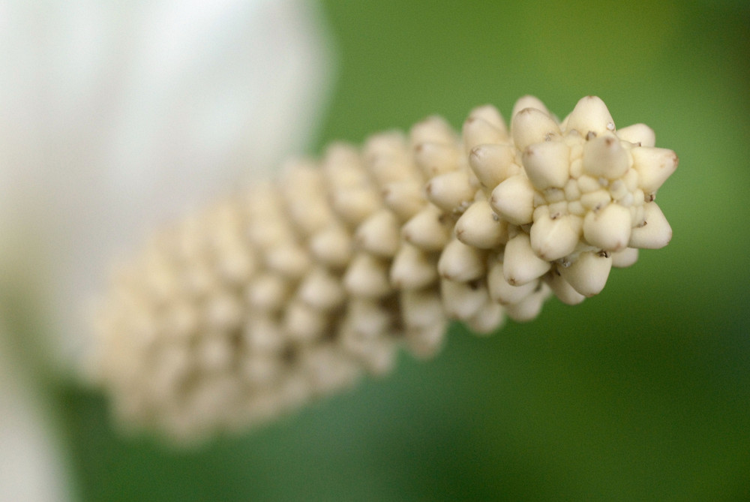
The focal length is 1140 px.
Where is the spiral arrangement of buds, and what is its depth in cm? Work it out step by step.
Pixel: (373, 263)
Edge pixels: (98, 366), (670, 150)
Apparent span = sqrt((670 - 98)^2 + (366 - 150)^2) = 611 px
Physical span: about 5.5 cm
Distance = focal length * physical span / apparent span = 1140 * 5.5 / 611 = 10.3 cm
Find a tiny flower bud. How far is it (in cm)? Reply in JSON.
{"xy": [481, 226], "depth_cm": 8.2}
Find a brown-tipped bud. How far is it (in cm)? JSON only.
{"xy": [532, 127], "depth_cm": 8.1}
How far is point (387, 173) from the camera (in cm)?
9.8
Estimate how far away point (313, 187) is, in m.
0.110
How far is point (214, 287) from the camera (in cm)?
11.9
